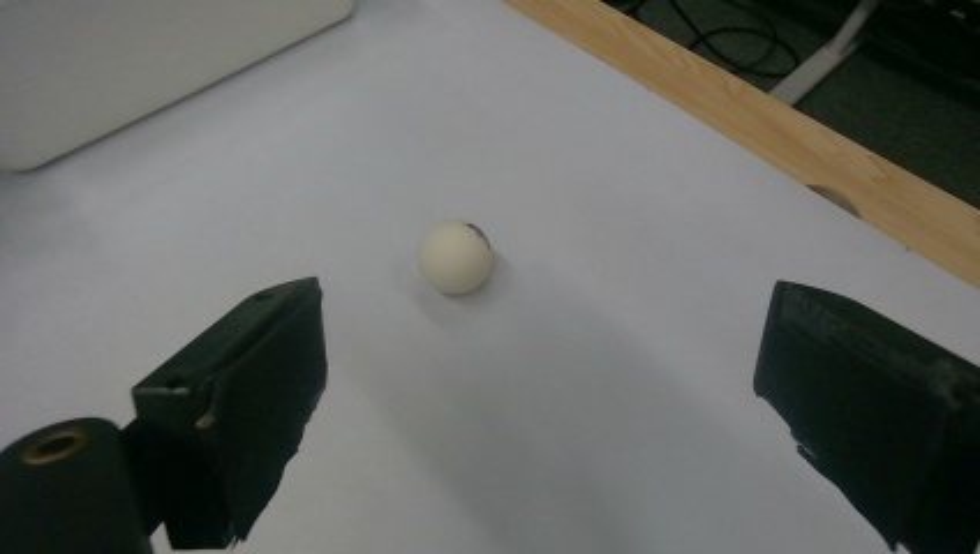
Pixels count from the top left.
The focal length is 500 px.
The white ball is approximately 3.8 centimetres in width.
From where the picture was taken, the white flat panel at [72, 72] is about 28.2 centimetres away.
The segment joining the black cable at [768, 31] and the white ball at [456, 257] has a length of 165.4 centimetres.
